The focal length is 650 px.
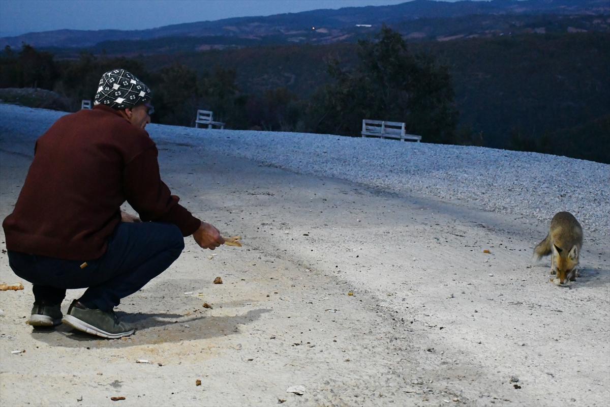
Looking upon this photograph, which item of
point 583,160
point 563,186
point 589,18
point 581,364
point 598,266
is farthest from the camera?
point 589,18

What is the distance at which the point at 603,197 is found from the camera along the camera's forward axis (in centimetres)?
1021

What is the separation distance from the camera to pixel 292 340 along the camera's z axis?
3.99 meters

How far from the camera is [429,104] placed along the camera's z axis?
107 feet

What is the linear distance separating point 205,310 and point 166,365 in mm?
921

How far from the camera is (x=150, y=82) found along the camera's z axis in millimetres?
42656

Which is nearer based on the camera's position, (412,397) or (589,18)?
(412,397)

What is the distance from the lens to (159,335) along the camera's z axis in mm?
3934

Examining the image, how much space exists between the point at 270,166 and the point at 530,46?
61255 mm

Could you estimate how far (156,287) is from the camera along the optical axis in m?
5.01

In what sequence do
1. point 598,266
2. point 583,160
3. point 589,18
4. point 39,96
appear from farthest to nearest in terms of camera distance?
point 589,18, point 39,96, point 583,160, point 598,266

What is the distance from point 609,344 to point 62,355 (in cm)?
343

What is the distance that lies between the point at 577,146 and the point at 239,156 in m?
32.2

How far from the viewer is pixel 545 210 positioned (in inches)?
355

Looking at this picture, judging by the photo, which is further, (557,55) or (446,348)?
(557,55)

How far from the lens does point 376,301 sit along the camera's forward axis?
4.89m

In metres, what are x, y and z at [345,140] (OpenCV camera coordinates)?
(1.00, -1.54, 15.82)

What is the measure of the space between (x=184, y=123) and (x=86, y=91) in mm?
6374

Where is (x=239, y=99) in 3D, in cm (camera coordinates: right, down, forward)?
(-398, -631, 3934)

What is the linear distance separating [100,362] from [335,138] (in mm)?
13070

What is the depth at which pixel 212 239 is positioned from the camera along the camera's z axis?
152 inches

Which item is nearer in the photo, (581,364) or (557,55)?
(581,364)

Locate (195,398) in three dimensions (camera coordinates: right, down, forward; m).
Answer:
(-0.54, 0.97, 3.20)
